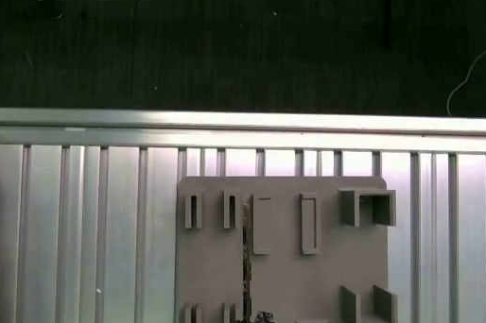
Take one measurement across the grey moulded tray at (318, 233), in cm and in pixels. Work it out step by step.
Actual size ≈ 20.6 cm
Opposite edges: (177, 275), (387, 275)
Size in pixels = 387 − 177 = 210 px
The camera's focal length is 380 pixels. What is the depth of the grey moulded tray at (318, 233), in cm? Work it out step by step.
Depth = focal length × actual size / size in pixels = 380 × 20.6 / 210 = 37.3 cm
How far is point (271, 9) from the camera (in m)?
1.195
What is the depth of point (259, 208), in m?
0.360
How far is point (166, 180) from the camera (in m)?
0.377
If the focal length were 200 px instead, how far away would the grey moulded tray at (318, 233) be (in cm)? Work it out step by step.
Depth = focal length × actual size / size in pixels = 200 × 20.6 / 210 = 19.6 cm
